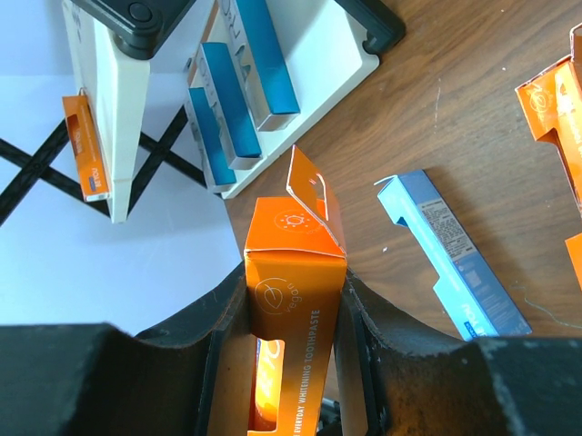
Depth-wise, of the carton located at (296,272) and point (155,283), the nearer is the carton located at (296,272).
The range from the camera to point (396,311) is 90 mm.
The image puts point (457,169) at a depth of 297 mm.
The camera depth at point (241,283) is 112 mm.
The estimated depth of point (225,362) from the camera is 70 mm.
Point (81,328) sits 35 mm from the camera.
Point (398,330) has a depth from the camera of 75 mm.
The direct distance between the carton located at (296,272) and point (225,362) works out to 41 mm.
